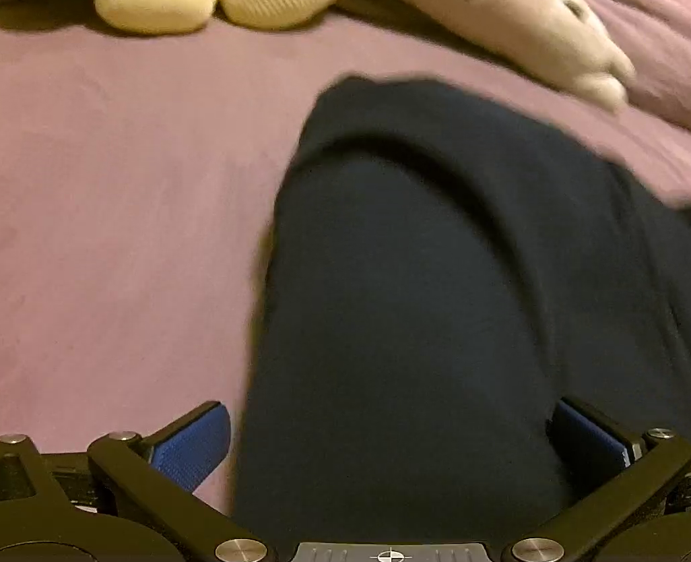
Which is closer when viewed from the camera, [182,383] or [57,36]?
[182,383]

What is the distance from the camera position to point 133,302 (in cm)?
24.8

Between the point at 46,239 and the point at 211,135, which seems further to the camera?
the point at 211,135

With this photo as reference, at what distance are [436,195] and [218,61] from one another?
349 mm

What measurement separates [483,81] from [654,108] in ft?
1.165

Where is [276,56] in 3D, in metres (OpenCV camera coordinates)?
(-0.076, -0.237, 0.496)

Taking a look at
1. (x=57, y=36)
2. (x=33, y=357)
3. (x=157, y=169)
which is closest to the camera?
(x=33, y=357)

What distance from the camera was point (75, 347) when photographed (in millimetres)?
221

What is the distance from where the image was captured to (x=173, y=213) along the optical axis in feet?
0.986

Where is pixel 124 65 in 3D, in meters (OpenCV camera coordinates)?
(-0.215, -0.204, 0.420)

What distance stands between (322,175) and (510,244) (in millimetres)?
98

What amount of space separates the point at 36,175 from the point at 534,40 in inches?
23.28

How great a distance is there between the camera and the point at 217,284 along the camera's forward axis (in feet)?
0.884

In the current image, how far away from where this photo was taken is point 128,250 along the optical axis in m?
0.271

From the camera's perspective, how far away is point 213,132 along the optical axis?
0.370 m

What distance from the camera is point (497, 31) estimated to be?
1.936 ft

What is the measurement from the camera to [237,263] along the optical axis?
282 mm

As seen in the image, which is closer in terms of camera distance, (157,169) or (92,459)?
(92,459)

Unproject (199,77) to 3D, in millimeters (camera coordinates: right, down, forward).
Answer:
(-138, -187, 429)

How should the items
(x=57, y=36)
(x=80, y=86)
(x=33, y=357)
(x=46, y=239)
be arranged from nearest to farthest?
(x=33, y=357) → (x=46, y=239) → (x=80, y=86) → (x=57, y=36)

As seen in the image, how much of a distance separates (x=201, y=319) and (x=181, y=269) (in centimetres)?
3.6

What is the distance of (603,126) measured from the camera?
56.8cm

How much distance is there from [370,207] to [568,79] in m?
0.541
